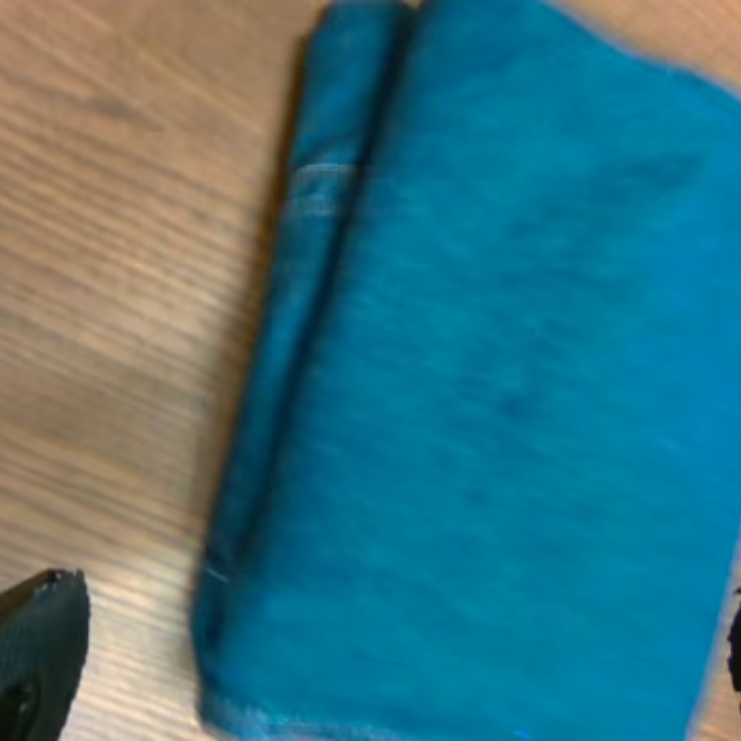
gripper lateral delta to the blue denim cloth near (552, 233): Right 52 mm
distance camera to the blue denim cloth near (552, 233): 239 mm
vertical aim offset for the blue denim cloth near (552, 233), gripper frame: Up 12 mm
